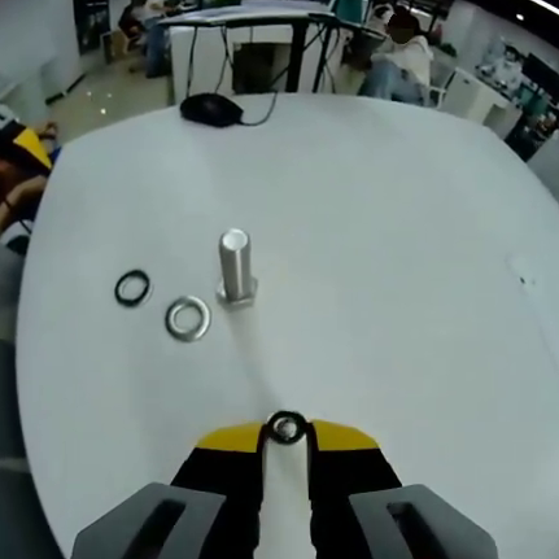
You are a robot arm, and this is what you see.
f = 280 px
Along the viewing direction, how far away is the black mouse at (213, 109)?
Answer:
Approximately 32.4 centimeters
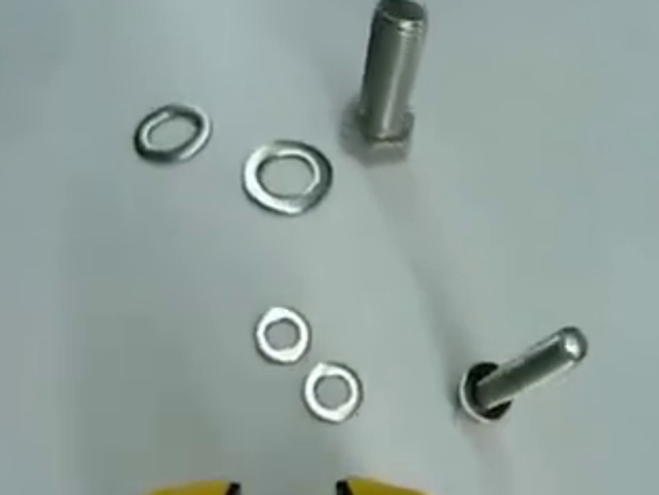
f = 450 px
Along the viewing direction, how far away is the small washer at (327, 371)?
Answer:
Approximately 14.3 centimeters
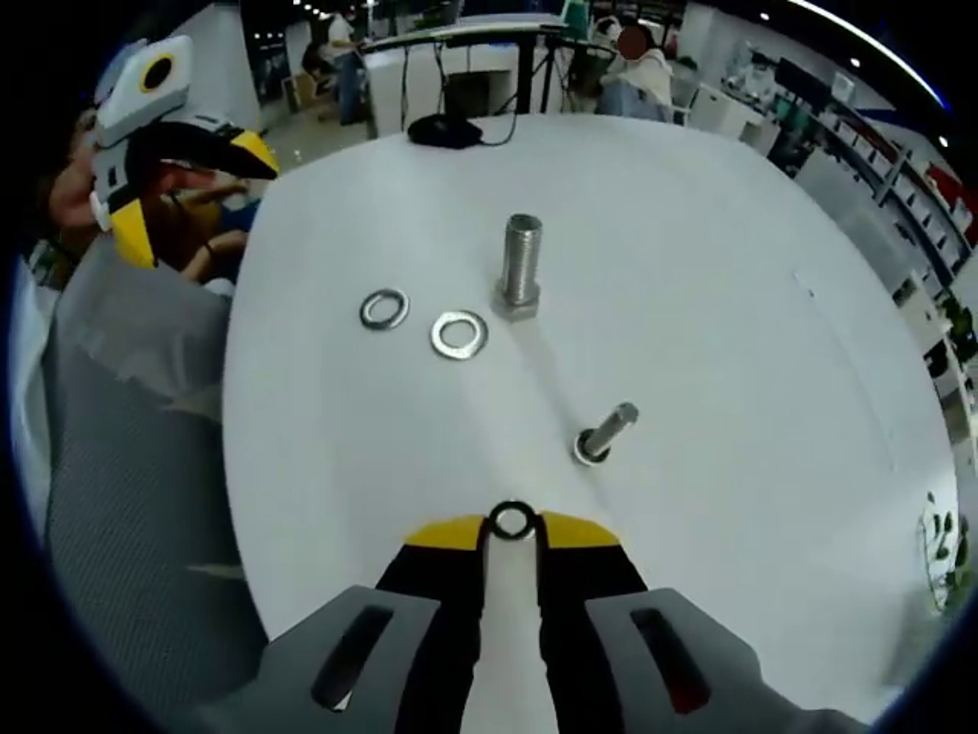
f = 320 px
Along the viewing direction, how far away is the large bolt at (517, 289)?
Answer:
Approximately 18.9 centimeters
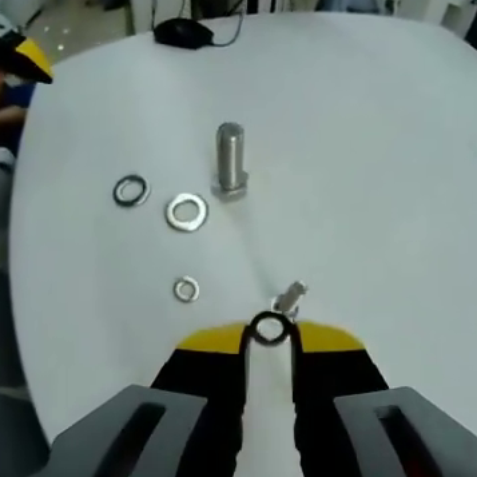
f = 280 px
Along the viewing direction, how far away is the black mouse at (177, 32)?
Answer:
Approximately 38.3 centimeters
